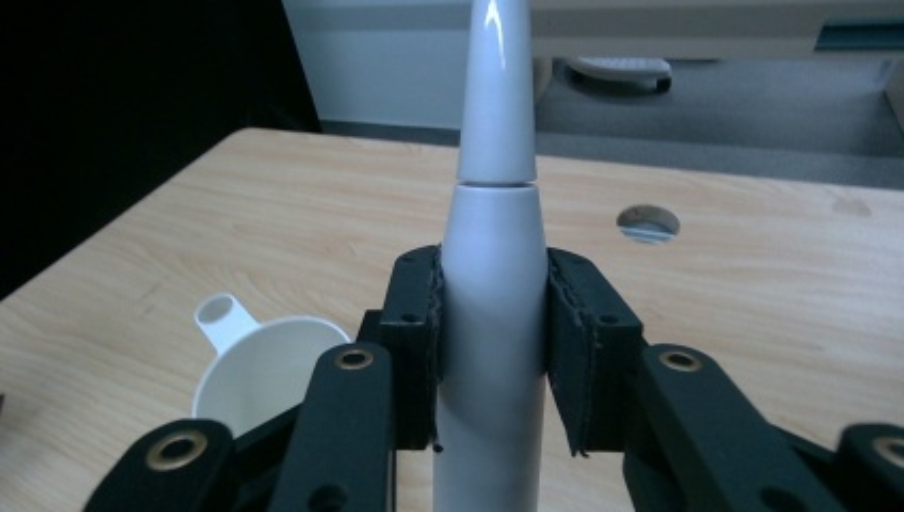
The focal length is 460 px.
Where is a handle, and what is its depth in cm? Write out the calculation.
Position in the image: (491, 297)
Endpoints: (441, 254), (546, 258)
Size in the image = sqrt((546 - 441)^2 + (258 - 254)^2) = 105 px
True size: about 2.1 cm
Distance = focal length * true size / size in the image = 460 * 2.1 / 105 = 9.2 cm
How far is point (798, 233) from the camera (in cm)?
35.4
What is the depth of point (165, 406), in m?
0.33
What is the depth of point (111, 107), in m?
1.03
